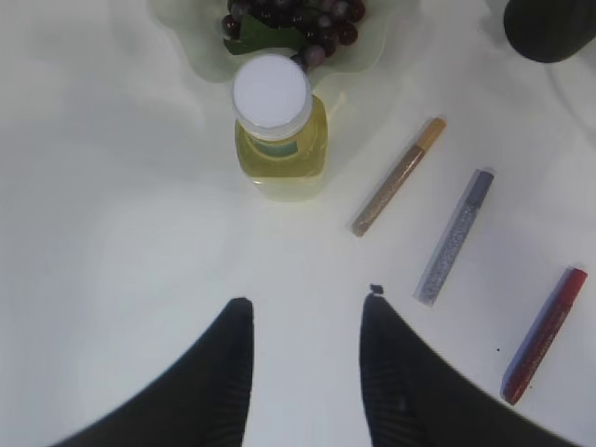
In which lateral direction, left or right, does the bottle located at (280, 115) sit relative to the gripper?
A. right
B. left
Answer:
B. left
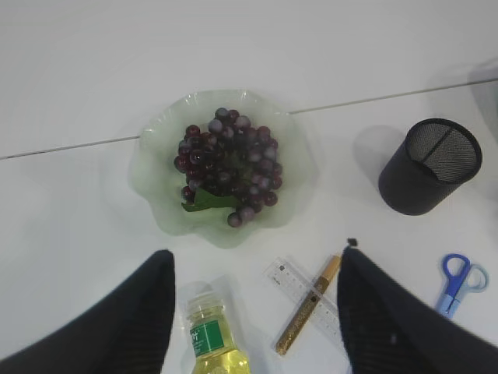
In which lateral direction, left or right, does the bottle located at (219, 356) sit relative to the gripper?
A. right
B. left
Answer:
B. left
